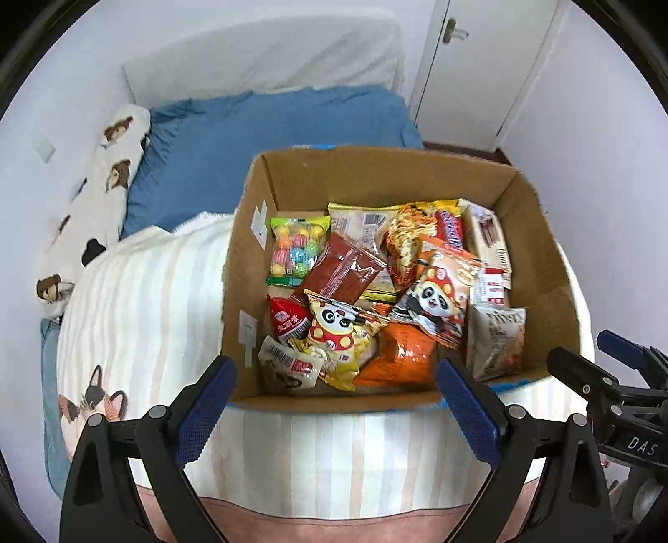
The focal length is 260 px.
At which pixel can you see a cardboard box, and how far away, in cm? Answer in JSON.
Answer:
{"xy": [539, 267], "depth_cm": 23.0}

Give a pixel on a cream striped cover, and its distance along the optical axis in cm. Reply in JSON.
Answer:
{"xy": [138, 318], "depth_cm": 25.3}

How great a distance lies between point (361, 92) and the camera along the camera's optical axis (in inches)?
39.65

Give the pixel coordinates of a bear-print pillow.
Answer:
(100, 188)

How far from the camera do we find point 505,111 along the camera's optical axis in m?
1.255

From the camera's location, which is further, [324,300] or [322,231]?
[322,231]

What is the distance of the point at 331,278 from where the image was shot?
25.2cm

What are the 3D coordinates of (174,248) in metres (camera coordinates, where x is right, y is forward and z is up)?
(-0.213, 0.291, 0.046)

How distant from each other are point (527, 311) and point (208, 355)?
379 millimetres

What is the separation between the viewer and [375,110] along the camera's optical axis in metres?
0.941

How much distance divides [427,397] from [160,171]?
113.2 centimetres

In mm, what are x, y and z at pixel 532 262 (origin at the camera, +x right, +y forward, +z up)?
(237, 242, 24)

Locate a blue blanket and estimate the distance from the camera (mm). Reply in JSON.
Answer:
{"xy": [259, 138], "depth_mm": 873}

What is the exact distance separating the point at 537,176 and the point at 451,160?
71.05 inches

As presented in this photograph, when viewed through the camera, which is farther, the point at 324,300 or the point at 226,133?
the point at 226,133

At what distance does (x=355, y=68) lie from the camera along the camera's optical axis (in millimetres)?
985

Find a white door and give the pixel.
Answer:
(480,71)

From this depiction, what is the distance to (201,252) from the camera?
0.954 ft

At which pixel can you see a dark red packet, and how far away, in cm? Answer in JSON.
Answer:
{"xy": [345, 267], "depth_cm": 25.4}

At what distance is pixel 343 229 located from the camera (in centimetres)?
27.7

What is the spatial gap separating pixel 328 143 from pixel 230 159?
0.376 metres

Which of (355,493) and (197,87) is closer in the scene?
(355,493)

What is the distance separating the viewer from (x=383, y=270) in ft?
0.862
